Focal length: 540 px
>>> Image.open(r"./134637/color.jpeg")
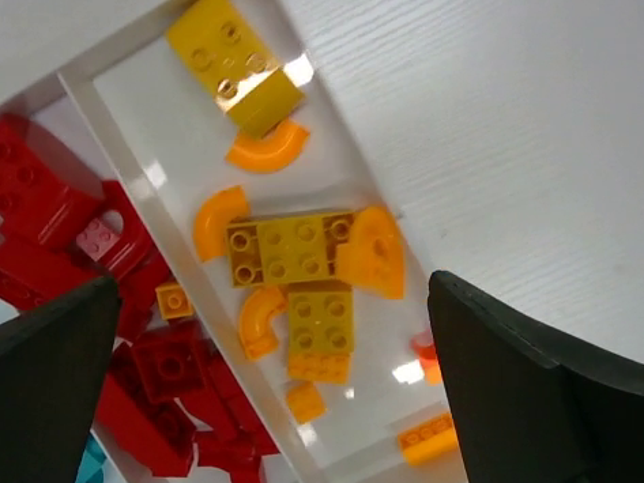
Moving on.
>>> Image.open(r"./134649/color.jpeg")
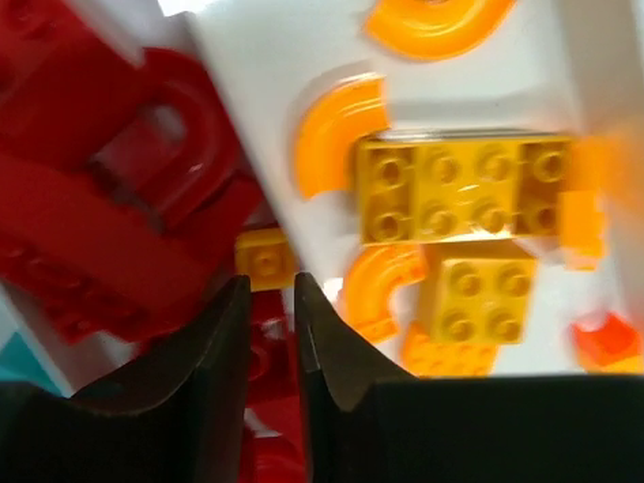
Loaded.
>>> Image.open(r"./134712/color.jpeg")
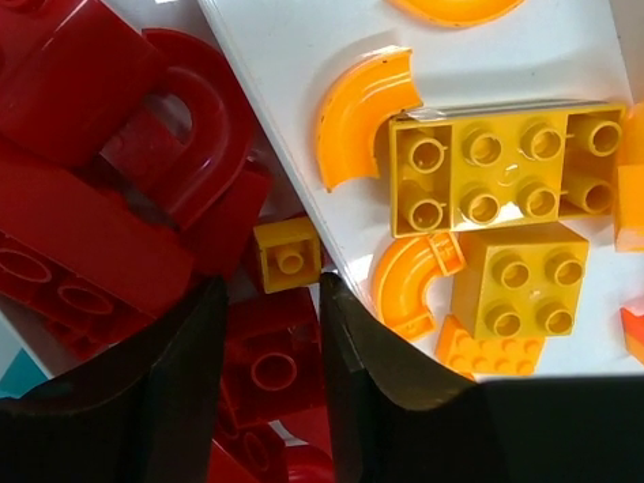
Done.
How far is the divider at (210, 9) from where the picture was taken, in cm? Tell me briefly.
It's about 13.5 cm away.

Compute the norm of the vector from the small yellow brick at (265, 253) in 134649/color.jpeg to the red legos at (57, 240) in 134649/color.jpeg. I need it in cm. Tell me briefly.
Estimated: 5.9 cm.

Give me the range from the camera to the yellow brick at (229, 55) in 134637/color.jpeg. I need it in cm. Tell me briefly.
It's 21.9 cm away.

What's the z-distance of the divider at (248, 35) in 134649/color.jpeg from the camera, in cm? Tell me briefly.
Depth: 15.5 cm.

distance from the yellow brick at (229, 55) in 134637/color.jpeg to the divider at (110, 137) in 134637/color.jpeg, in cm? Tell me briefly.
approx 7.6 cm

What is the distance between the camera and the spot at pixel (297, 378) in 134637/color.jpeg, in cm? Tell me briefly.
Somewhere near 28.2 cm.

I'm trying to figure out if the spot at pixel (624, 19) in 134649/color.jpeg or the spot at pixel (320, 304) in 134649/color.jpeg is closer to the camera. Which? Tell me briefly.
The closer one is the spot at pixel (320, 304) in 134649/color.jpeg.

